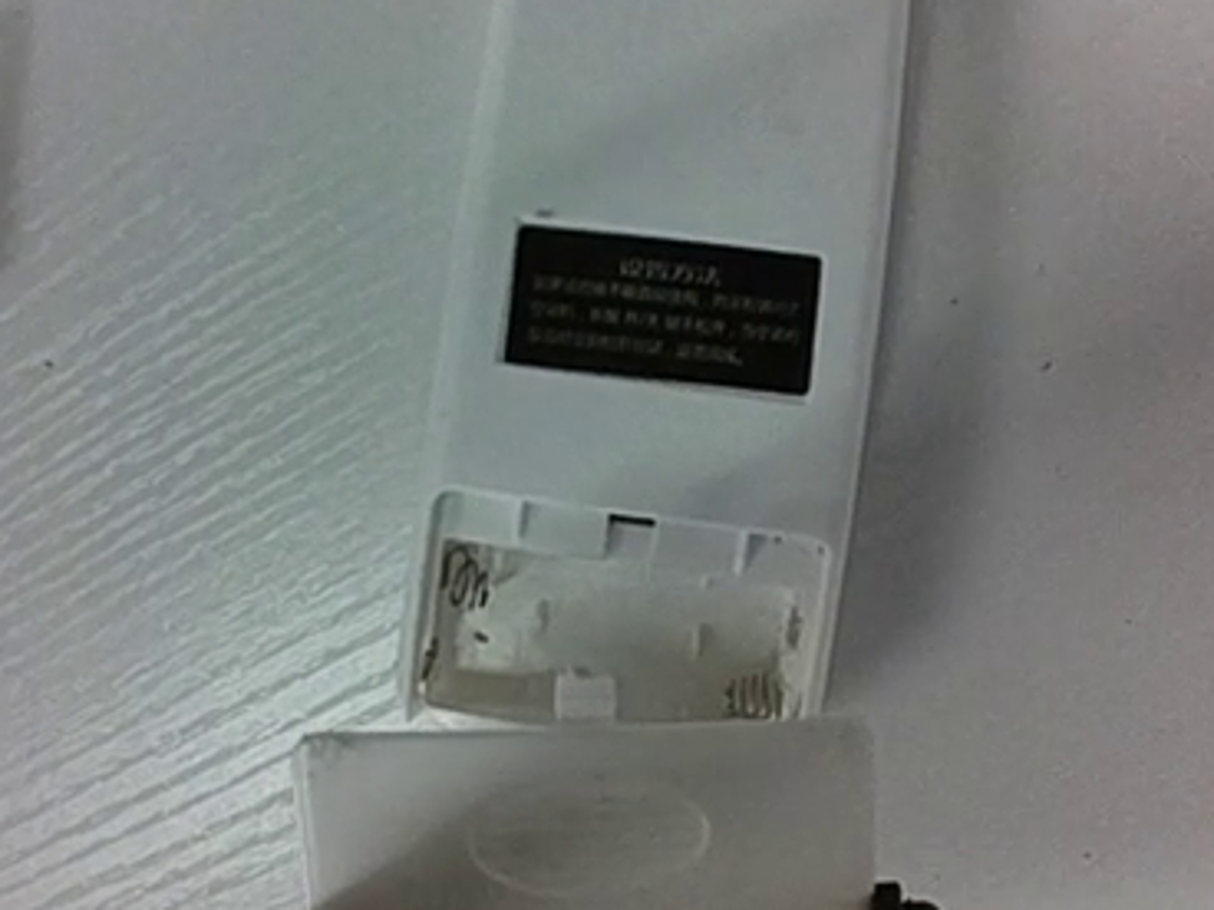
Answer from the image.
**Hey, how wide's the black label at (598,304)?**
About 1.6 cm

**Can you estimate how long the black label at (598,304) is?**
About 3.6 cm

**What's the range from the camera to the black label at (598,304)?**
About 13.7 cm

